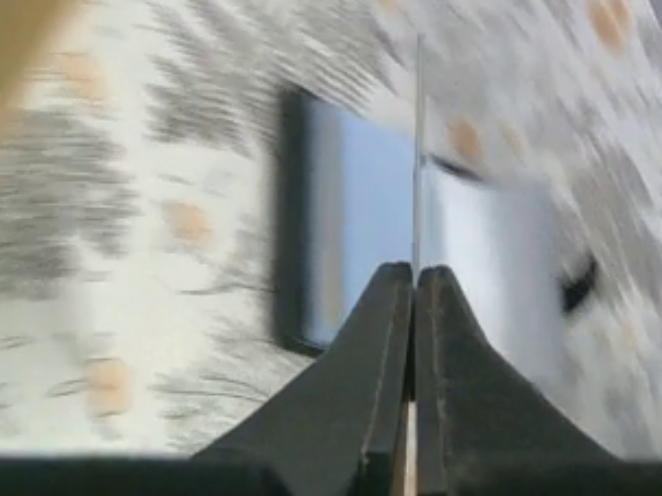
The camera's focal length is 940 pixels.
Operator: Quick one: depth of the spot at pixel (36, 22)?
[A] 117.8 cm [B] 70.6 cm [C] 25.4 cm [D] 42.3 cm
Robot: C
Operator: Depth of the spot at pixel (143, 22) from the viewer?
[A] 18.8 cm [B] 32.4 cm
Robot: B
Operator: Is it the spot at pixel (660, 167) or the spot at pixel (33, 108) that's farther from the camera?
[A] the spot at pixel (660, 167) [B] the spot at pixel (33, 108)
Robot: A
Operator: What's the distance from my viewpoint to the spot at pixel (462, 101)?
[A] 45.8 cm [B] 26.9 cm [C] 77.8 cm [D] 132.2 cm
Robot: A
